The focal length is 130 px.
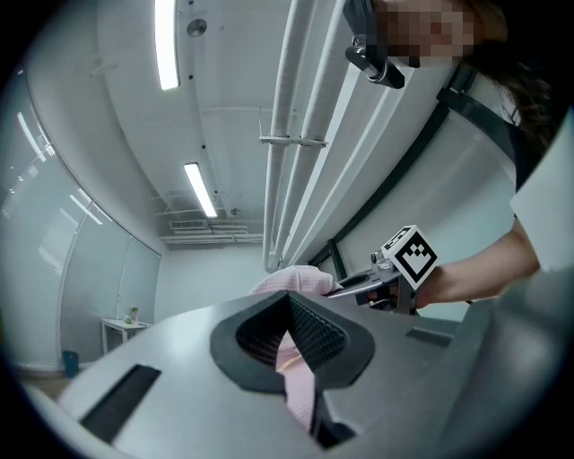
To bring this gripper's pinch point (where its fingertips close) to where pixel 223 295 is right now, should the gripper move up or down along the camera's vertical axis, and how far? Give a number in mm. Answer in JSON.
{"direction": "down", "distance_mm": 1515}

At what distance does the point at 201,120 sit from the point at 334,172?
1.942m

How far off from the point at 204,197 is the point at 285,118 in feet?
6.423

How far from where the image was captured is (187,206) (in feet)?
9.157

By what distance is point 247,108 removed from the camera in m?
1.289

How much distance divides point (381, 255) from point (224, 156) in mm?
2500

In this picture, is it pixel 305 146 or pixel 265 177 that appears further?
pixel 265 177

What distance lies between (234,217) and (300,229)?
2266mm

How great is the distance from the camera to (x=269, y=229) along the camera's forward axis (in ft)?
5.379

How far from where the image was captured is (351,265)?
142.0 cm

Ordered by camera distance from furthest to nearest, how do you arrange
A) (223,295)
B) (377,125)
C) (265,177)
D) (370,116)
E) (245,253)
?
(245,253) > (223,295) > (265,177) > (370,116) > (377,125)

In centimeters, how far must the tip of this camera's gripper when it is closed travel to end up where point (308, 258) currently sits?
220.4

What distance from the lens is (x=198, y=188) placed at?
6.044ft

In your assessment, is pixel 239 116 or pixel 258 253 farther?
pixel 258 253

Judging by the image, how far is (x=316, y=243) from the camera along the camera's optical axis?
1.699 metres

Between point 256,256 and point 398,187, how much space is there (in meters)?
3.288

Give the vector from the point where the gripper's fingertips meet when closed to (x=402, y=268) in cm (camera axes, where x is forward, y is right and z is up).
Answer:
(3.6, 14.6, -0.1)

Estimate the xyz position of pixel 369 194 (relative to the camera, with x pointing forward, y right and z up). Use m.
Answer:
(1.006, 0.675, 0.277)

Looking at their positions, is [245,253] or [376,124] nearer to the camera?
[376,124]

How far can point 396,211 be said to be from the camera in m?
0.884

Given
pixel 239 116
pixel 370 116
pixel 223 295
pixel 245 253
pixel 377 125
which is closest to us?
pixel 377 125

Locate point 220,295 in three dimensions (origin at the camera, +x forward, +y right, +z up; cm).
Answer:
(277.8, -157.1, -156.9)

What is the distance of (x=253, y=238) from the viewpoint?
330.6cm

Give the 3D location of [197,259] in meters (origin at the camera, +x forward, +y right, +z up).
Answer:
(3.109, -2.341, -0.817)

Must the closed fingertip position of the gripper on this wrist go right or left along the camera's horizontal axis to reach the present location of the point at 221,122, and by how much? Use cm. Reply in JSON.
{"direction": "left", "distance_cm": 94.5}

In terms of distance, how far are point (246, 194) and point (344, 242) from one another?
2.204 meters

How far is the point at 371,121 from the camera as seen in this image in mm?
631
